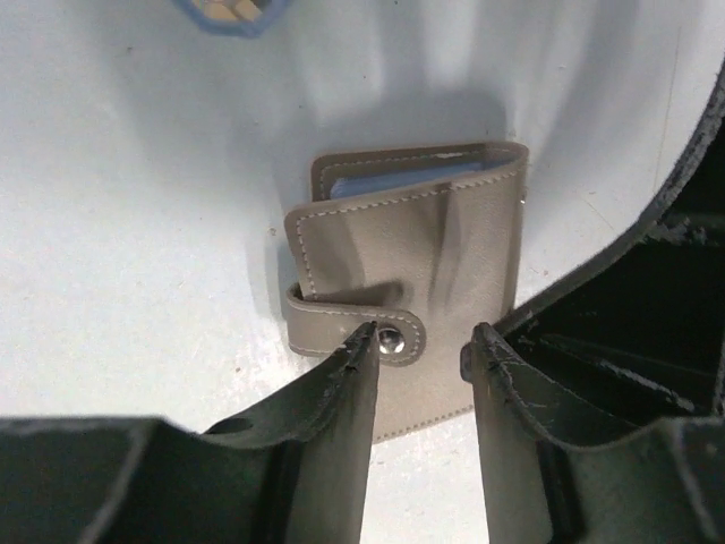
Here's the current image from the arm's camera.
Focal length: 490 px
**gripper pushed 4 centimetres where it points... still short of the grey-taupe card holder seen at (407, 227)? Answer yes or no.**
No

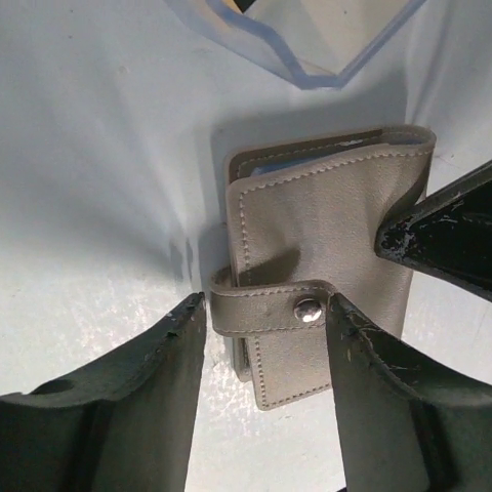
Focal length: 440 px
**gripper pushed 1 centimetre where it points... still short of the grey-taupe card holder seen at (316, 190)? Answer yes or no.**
Yes

